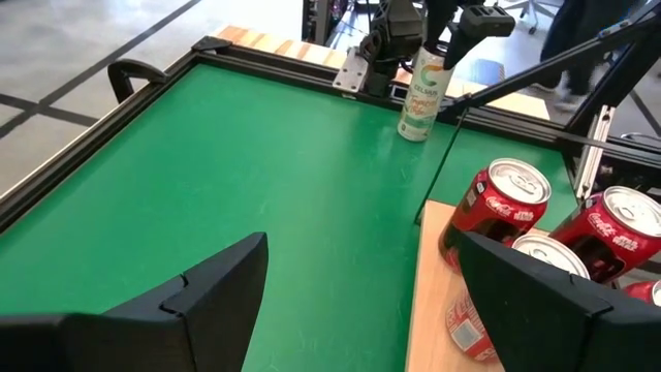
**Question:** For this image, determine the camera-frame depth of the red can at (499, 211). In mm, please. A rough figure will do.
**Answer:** 287 mm

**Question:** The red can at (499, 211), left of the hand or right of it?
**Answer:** Right

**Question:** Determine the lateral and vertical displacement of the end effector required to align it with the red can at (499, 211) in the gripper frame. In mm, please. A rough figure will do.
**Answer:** Right: 132 mm, down: 60 mm

